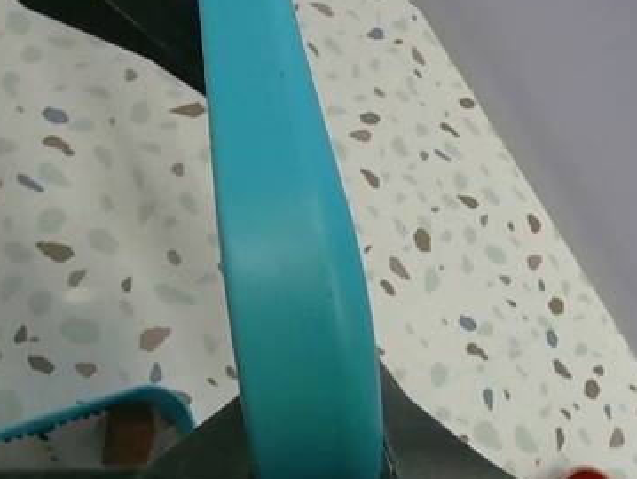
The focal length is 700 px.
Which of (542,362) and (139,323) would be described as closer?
(139,323)

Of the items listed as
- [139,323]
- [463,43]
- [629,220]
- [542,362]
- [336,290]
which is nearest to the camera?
[336,290]

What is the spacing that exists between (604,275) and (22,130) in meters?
0.48

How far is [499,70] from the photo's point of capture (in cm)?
66.1

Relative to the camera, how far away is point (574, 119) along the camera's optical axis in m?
0.61

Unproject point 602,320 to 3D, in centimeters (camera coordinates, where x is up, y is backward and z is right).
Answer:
(-6.8, -57.8, 23.9)

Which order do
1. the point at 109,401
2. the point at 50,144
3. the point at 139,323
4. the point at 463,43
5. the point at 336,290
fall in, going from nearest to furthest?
the point at 336,290 → the point at 109,401 → the point at 139,323 → the point at 50,144 → the point at 463,43

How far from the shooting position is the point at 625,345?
57.6 cm

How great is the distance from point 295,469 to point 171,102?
1.464ft

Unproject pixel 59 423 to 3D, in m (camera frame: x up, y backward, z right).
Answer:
(-0.086, -0.323, -0.121)

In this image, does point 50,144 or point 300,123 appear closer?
point 300,123

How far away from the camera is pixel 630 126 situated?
570 mm

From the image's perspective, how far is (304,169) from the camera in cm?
7.1

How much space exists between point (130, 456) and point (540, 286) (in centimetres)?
36.1

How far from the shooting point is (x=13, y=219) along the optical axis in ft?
1.30

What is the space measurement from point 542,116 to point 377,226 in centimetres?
22.4

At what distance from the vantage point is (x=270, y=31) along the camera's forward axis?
0.09 meters

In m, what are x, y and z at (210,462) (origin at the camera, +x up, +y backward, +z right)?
(-0.026, -0.082, -0.013)

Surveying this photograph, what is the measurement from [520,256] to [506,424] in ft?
0.50

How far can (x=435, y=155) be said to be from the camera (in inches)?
23.05

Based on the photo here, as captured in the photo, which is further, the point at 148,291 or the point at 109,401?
the point at 148,291

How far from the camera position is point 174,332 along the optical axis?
40.5 centimetres
